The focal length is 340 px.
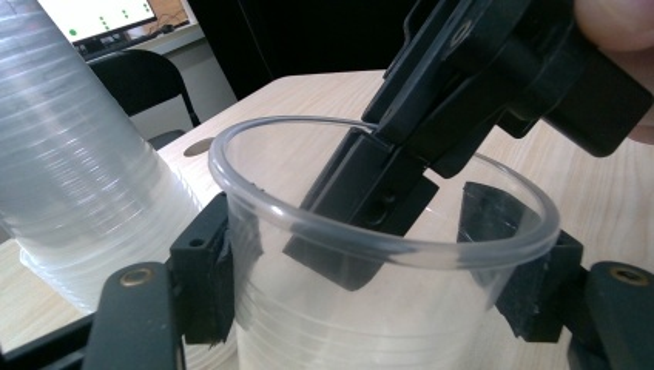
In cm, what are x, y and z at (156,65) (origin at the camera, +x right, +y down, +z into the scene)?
(-48.5, -34.1, 94.6)

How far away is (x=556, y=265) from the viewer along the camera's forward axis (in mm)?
68

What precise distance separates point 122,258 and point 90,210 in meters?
0.023

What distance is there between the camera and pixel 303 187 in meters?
0.130

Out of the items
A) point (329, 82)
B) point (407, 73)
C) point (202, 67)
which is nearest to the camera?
point (407, 73)

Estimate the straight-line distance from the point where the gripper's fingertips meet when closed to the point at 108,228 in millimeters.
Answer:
98

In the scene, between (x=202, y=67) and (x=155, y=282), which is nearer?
(x=155, y=282)

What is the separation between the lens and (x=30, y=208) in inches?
4.71

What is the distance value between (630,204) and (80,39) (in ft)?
5.998

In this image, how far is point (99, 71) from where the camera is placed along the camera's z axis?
841mm

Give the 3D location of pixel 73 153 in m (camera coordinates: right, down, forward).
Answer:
(-0.092, -0.012, 0.121)

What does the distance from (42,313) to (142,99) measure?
0.858 meters

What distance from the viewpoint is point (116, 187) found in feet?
0.434

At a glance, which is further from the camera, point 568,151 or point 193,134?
point 193,134

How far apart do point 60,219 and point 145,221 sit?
28mm

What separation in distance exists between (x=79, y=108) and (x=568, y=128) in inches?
6.57

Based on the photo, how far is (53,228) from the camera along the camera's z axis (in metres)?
0.124

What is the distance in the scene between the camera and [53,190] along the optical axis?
0.392 feet

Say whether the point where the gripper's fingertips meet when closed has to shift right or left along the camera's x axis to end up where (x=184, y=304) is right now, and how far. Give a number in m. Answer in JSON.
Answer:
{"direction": "left", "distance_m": 0.040}

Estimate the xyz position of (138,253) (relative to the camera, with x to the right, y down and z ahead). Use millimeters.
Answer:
(-79, 28, 139)

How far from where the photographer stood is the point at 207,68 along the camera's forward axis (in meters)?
1.511

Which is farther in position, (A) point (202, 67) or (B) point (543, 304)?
(A) point (202, 67)

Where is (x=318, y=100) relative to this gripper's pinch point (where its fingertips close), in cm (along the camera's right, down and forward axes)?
(-2.2, -12.7, 36.0)

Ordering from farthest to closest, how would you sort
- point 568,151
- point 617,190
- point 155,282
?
point 568,151 > point 617,190 > point 155,282

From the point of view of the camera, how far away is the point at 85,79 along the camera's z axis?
0.127 meters

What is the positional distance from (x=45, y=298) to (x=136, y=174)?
0.729ft

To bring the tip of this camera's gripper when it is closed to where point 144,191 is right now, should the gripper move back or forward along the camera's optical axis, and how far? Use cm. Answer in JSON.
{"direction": "forward", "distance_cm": 2.8}
